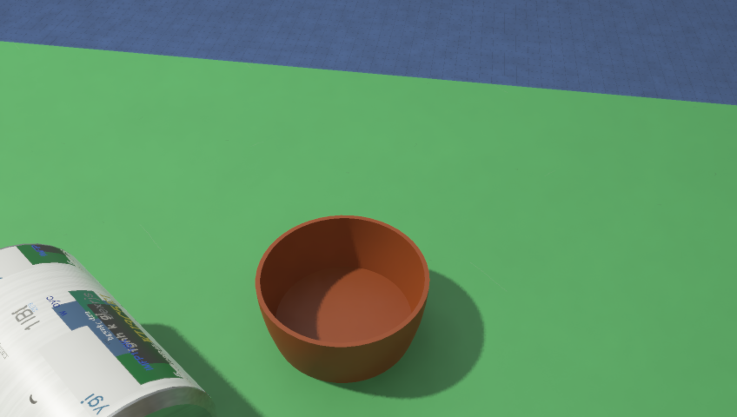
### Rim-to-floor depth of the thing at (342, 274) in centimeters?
About 3.2 cm.

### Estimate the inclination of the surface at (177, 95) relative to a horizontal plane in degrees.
About 0°.

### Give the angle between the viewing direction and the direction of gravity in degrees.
About 47°.

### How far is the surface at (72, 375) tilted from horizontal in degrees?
About 2°.

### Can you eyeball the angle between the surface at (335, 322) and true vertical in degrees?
About 90°.

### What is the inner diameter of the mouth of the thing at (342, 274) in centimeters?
About 7.7 cm.

